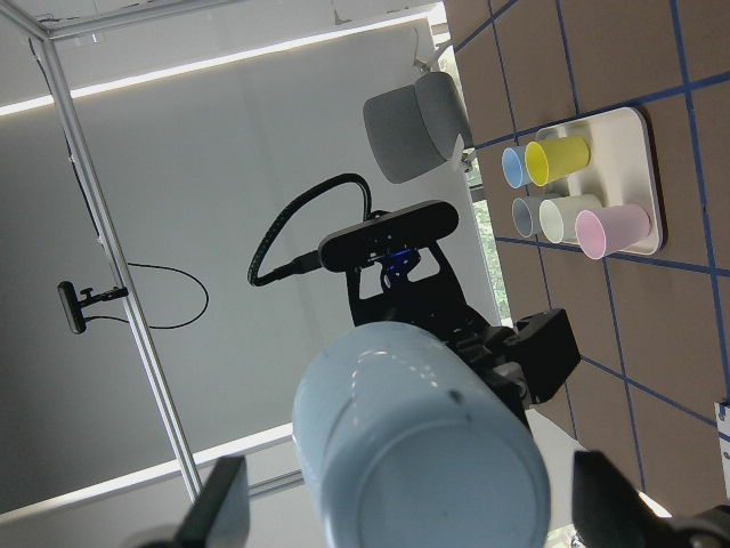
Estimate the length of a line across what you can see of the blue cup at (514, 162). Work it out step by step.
Actual span ≈ 7.1 cm
Edges: (512, 148), (518, 186)
Span in the image = √((518 − 512)² + (186 − 148)²) = 38 px
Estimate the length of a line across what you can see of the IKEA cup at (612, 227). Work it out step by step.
Actual span ≈ 6.7 cm
Edges: (609, 206), (616, 250)
Span in the image = √((616 − 609)² + (250 − 206)²) = 45 px
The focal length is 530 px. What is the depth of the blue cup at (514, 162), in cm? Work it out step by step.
Depth = focal length × actual span / span in the image = 530 × 7.1 / 38 = 99.0 cm
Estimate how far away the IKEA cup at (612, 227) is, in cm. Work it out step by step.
Depth = focal length × actual span / span in the image = 530 × 6.7 / 45 = 78.9 cm
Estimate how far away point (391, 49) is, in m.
2.400
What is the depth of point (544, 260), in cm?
115.4
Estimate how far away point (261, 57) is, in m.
2.354
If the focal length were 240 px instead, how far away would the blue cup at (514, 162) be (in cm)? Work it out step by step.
Depth = focal length × actual span / span in the image = 240 × 7.1 / 38 = 44.8 cm
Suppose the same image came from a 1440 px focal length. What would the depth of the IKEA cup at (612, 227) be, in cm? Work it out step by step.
Depth = focal length × actual span / span in the image = 1440 × 6.7 / 45 = 214.4 cm
